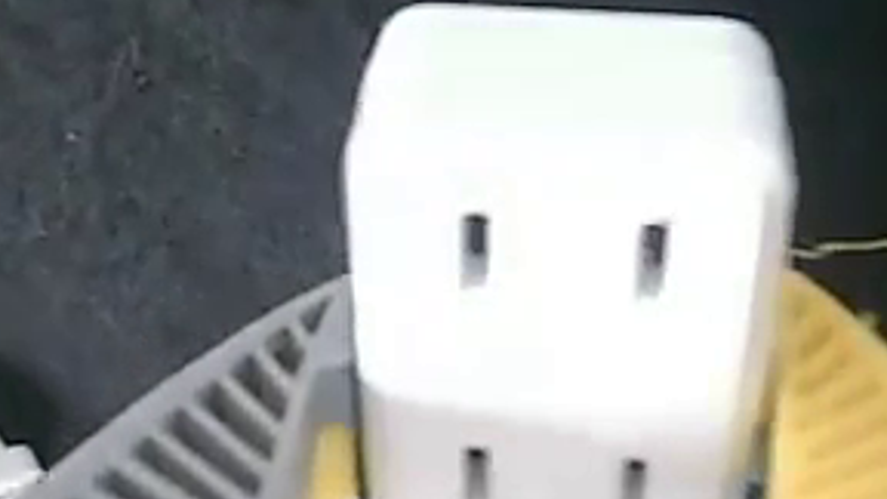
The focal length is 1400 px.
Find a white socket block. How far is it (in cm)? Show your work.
Pixel: (571, 180)
Opposite edges: (354, 308), (772, 328)
Size in the image = √((772 − 354)² + (328 − 308)²) = 418 px
Physical size ≈ 3.1 cm
Distance from the camera = focal length × physical size ÷ size in the image = 1400 × 3.1 ÷ 418 = 10.4 cm
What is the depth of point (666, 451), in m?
0.108
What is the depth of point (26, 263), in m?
0.155
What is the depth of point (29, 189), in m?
0.154
